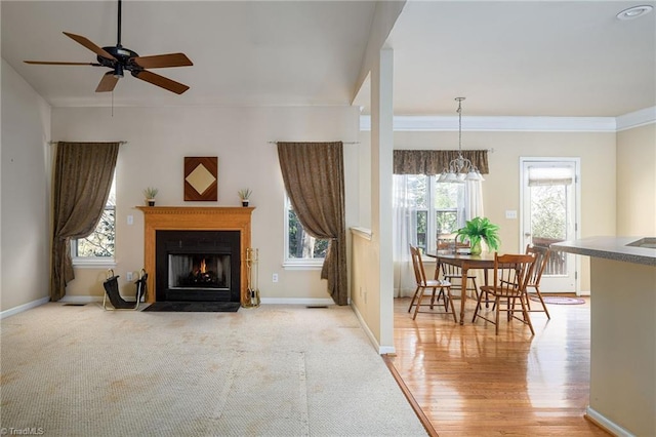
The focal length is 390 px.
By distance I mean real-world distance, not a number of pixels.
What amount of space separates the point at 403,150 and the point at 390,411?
4126mm

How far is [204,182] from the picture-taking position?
5.29 meters

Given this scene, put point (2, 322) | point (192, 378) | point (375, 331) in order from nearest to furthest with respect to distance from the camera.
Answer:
point (192, 378), point (375, 331), point (2, 322)

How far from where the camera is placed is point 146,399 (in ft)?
8.47

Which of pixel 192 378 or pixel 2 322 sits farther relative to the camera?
pixel 2 322

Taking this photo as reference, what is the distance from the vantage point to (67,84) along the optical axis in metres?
4.95

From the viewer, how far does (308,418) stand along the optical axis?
2367 mm

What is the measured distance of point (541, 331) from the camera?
4.15m

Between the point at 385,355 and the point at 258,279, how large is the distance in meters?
2.45

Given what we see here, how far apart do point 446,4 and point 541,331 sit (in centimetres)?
338

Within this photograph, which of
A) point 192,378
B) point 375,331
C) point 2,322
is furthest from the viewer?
point 2,322

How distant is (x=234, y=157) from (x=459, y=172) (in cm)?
306

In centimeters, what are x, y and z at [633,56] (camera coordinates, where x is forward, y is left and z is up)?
(388, -306, 162)

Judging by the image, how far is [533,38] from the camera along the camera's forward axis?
3.53m

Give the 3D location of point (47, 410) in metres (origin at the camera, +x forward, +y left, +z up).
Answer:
(2.43, 1.76, -1.21)

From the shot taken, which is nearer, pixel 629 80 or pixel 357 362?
pixel 357 362

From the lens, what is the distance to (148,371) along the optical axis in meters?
3.04

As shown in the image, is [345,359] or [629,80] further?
[629,80]

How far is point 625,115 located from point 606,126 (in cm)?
28

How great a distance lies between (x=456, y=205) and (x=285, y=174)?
2648 mm

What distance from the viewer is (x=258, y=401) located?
256 centimetres

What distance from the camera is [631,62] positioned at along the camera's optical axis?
13.1 ft

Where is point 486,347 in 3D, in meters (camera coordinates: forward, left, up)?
(3.65, -1.49, -1.21)
